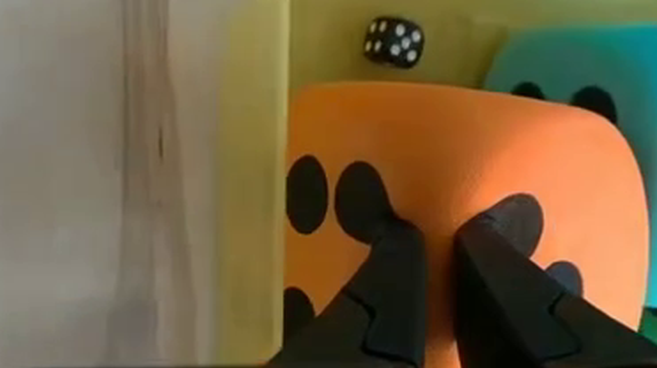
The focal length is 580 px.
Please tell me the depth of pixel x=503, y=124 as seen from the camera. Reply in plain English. 10.5 centimeters.
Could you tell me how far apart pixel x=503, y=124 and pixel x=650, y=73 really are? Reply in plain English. Roughly 4.9 centimeters in a straight line.
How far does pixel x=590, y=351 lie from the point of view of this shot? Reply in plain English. 5.9 centimeters.
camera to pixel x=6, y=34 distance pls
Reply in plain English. Roughly 14.5 centimeters from the viewpoint.
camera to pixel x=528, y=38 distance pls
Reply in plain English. Somewhere near 16.2 centimeters.
